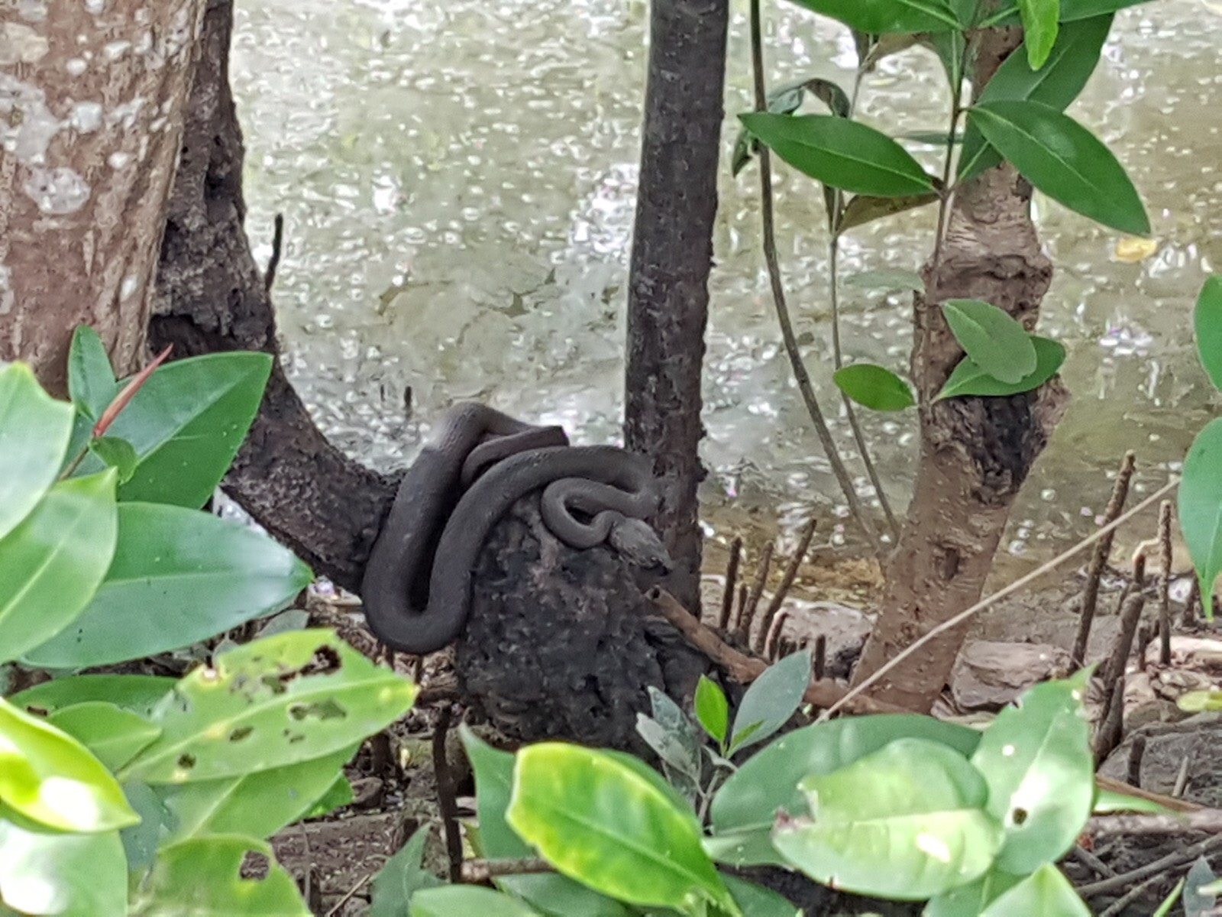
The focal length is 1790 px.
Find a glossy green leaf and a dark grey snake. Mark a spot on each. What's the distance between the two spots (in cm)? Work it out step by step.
Glossy green leaf: at (269, 708), depth: about 60.8 cm
Dark grey snake: at (476, 505), depth: about 100.9 cm
Gap in the image plane: about 7.1 cm
Depth gap = 100.9 - 60.8 = 40.1 cm
Total distance = sqrt(gap in the image plane^2 + depth gap^2) = sqrt(7.1^2 + 40.1^2) = 40.7 cm
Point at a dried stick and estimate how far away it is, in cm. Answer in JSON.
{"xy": [1101, 558], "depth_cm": 121.6}
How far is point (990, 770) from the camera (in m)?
0.604
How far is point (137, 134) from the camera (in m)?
0.722
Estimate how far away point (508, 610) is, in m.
0.982
